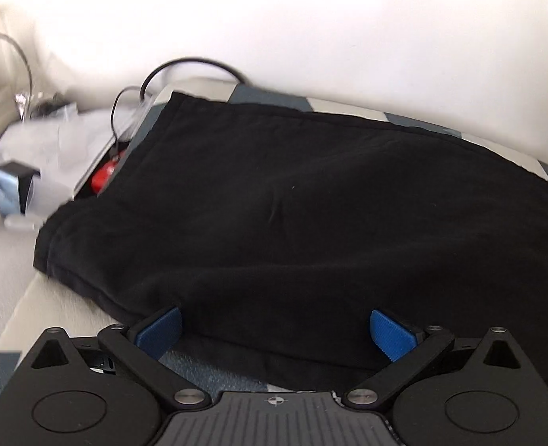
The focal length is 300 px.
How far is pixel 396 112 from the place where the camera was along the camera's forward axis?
0.341 m

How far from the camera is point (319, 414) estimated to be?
0.053m

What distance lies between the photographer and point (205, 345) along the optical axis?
14.1 cm

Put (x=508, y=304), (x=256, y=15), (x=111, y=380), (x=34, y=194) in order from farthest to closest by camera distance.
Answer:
(x=256, y=15) > (x=34, y=194) > (x=508, y=304) > (x=111, y=380)

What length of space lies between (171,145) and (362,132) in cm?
19.4

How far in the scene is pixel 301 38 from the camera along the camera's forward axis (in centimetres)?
29.9

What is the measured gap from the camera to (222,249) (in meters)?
0.187

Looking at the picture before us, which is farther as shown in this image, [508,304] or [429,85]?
[429,85]

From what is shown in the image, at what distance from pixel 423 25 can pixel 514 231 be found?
0.807ft

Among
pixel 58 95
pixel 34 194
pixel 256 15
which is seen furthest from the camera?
pixel 58 95

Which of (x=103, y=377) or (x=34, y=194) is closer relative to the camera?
(x=103, y=377)

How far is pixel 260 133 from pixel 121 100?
0.762 feet

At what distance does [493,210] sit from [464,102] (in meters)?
0.180

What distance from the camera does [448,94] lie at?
1.004 feet

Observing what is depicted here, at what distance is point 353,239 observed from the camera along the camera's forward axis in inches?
7.64

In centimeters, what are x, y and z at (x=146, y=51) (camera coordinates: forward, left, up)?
(32.3, 17.0, 23.2)

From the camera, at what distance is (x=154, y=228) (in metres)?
0.200

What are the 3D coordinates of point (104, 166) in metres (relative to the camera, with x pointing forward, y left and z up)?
(0.280, 0.183, 0.064)

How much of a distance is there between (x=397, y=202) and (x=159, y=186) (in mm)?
195

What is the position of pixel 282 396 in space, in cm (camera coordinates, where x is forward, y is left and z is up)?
(5.9, -0.2, -3.9)

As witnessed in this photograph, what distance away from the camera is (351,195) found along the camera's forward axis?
218mm

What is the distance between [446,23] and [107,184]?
1.344 feet

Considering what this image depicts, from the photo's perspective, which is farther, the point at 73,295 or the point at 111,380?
the point at 73,295
